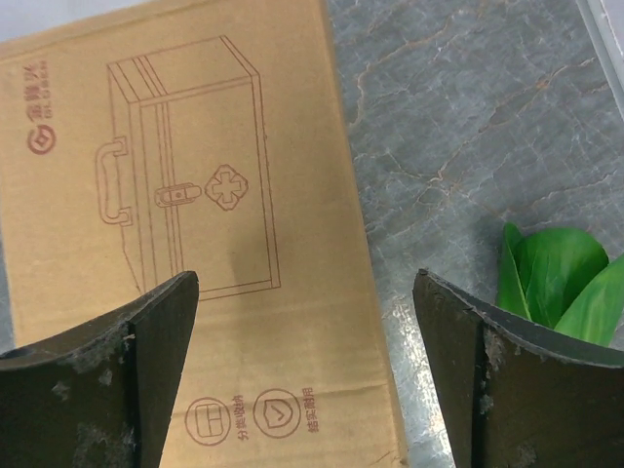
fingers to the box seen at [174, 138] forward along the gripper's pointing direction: 0.072 m
